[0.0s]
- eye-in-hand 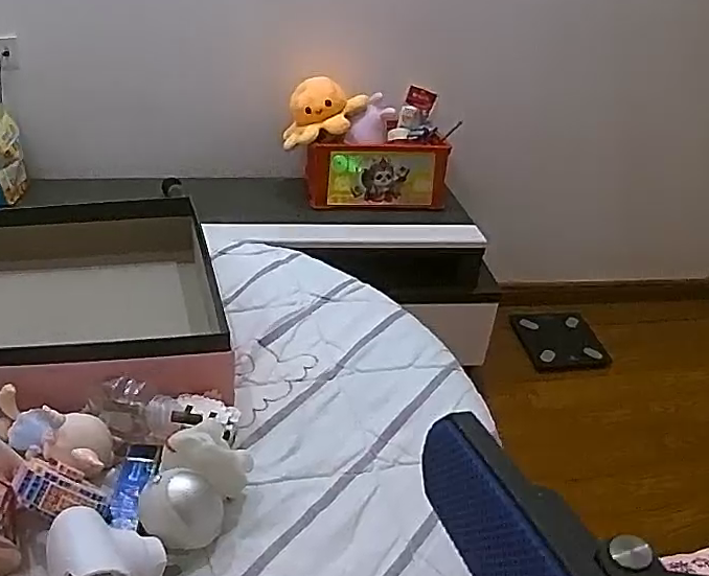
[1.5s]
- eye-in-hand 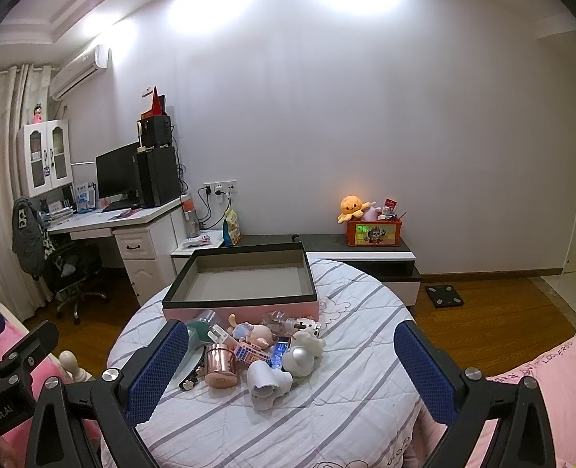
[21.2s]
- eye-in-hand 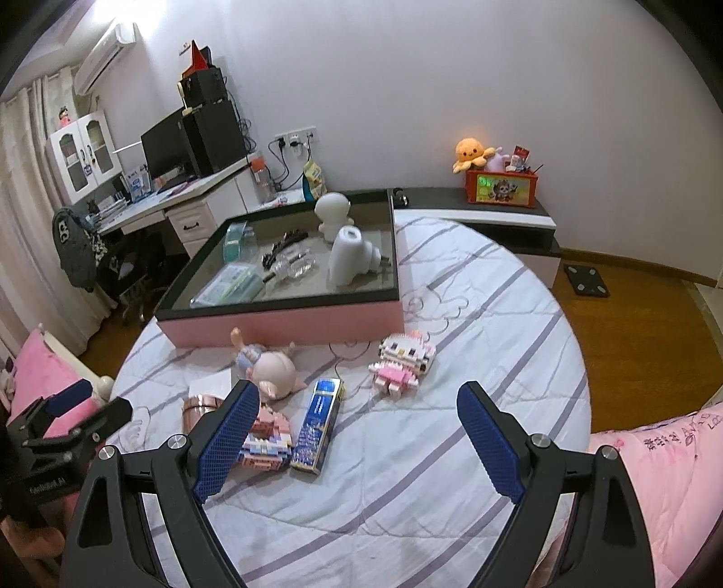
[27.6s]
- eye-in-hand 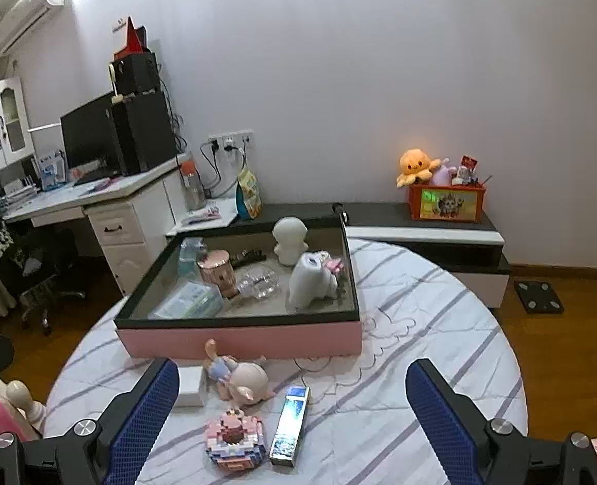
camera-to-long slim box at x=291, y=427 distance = 0.24 metres
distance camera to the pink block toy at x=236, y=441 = 0.23 metres
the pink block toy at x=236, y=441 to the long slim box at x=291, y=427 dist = 0.05 metres
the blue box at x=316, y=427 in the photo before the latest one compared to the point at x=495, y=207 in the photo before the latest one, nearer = the blue box at x=316, y=427 in the photo before the latest one
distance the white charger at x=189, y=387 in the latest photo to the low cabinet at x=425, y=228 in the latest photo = 1.15 metres
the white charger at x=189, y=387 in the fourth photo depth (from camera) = 0.27 metres
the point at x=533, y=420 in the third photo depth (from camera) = 0.17 metres
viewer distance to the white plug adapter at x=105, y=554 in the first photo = 0.26 metres
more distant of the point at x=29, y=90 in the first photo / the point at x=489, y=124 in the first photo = the point at x=489, y=124 in the first photo
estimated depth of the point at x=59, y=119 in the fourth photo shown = 1.63 metres
